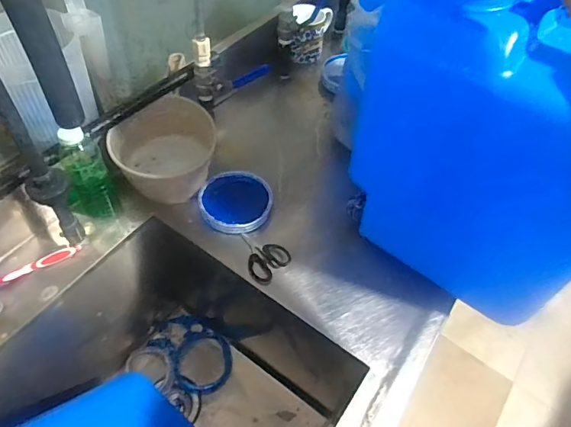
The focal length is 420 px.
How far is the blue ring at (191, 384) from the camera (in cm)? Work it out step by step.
Edge pixels: (204, 330), (204, 394)
Real span: about 13.9 cm
Span in the image = 394 - 330 = 64 px
Distance = focal length * real span / span in the image = 420 * 13.9 / 64 = 91.2 cm
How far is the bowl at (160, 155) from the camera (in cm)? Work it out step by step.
Edge pixels: (124, 176), (214, 121)
Real span: about 17.9 cm
Span in the image = sqrt((214 - 124)^2 + (176 - 121)^2) = 105 px
Distance = focal length * real span / span in the image = 420 * 17.9 / 105 = 71.6 cm
